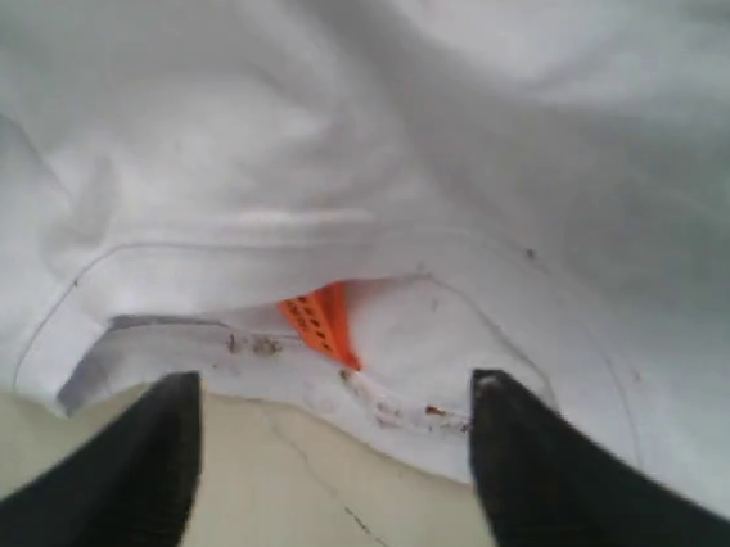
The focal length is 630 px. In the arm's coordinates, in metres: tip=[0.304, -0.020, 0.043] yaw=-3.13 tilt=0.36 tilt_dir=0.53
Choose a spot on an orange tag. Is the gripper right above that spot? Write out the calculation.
Orange tag: pixel (319, 316)
Going straight down, the gripper lands at: (395, 279)
Error right in the image ≈ -0.018 m
Error up in the image ≈ -0.010 m
Image right, in the arm's axes = (cos(yaw), sin(yaw)) = (cos(-3.13), sin(-3.13)) = (-1.000, -0.012)
Image up, in the arm's axes = (-sin(yaw), cos(yaw)) = (0.012, -1.000)
Move = error right × image right + error up × image up = -0.018 × (-1.000, -0.012) + (-0.010) × (0.012, -1.000) = (0.018, 0.010) m
Target = tip + move = (0.304, -0.020) + (0.018, 0.010) = (0.322, -0.010) m
Length of the move = √(0.018² + 0.010²) = 0.021 m
Lined up (within 0.02 m)? 0.021 ≥ 0.02, so no
